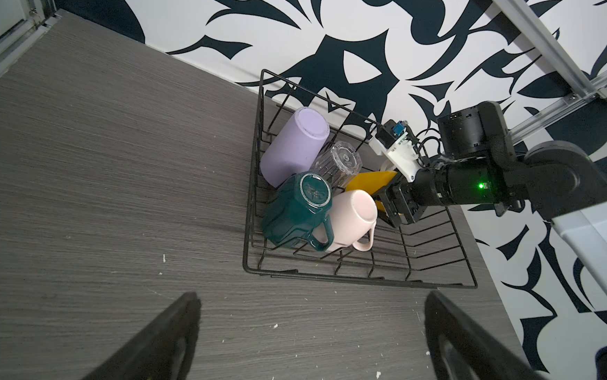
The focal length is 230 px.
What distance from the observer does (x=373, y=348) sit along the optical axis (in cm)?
41.0

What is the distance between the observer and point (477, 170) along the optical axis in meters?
0.289

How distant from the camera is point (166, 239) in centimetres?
32.9

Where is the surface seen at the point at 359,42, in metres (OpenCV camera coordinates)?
(0.126, -0.312, 0.502)

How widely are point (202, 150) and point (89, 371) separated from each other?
0.287 m

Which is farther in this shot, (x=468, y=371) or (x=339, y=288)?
(x=339, y=288)

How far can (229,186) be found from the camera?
40.9 centimetres

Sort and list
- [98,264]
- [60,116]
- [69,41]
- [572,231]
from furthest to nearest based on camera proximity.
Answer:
[69,41] → [60,116] → [98,264] → [572,231]

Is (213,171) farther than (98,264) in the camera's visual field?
Yes

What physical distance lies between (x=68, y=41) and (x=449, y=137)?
607 millimetres

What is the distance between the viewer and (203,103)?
459mm

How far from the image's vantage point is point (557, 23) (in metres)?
0.475

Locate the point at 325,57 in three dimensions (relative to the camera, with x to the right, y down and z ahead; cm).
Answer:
(5.3, -29.1, 52.6)

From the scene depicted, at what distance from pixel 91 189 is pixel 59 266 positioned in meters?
0.090

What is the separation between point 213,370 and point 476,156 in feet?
1.343

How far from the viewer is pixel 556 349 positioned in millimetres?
609

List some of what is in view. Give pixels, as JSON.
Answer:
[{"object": "dish rack", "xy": [360, 280]}]

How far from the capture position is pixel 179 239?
0.336 m
